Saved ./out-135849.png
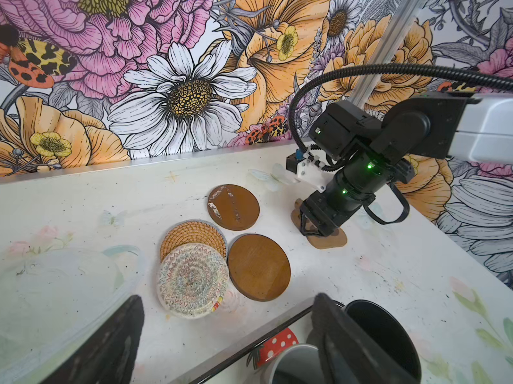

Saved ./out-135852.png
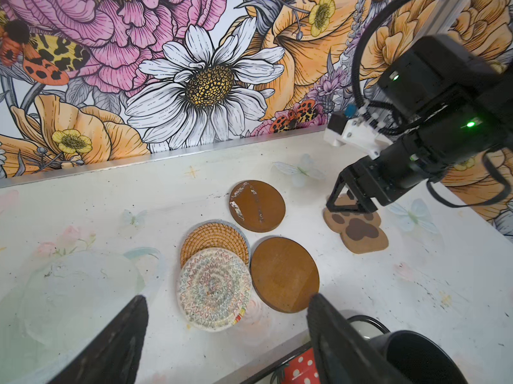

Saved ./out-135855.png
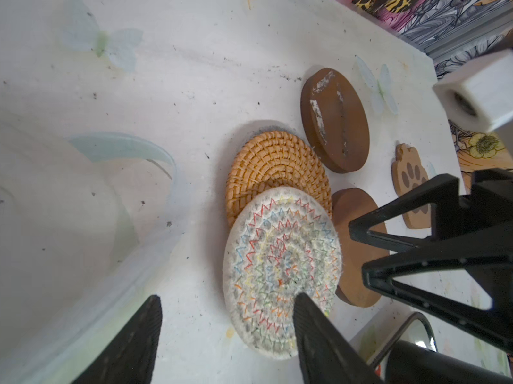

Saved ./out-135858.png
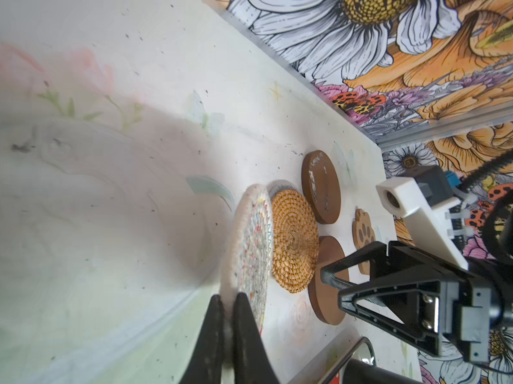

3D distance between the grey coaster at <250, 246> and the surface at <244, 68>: 22.5 centimetres.
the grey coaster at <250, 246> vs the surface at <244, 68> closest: The grey coaster at <250, 246>.
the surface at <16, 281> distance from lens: 9.1 centimetres.
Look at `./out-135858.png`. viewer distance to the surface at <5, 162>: 9.3 centimetres.
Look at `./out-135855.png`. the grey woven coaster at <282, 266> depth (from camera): 15.5 centimetres.
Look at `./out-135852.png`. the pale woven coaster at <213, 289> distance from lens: 30.8 centimetres.
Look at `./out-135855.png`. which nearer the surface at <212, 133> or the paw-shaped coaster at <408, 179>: The surface at <212, 133>.
